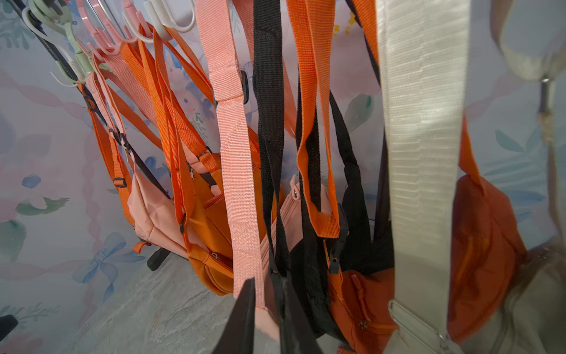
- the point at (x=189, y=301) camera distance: 47.6 centimeters
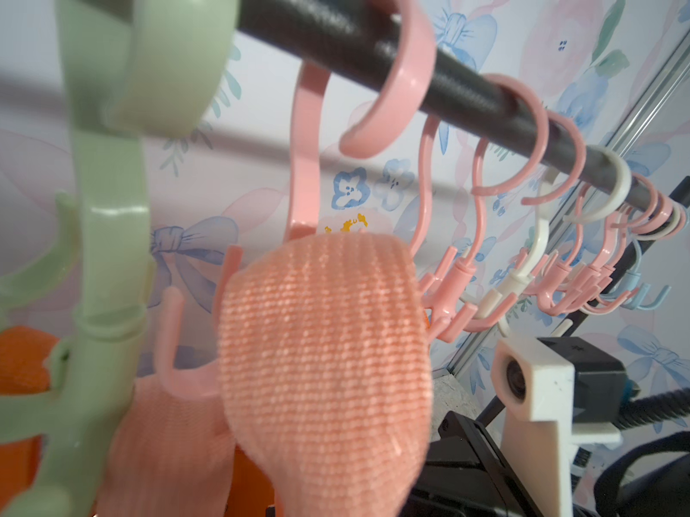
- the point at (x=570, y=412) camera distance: 13.1 centimeters
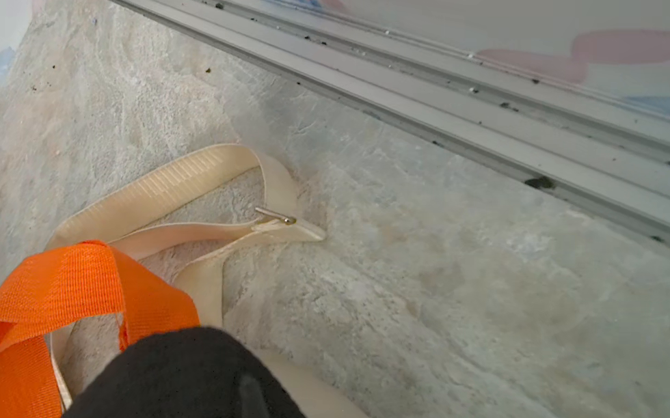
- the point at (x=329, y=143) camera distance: 26.3 centimeters
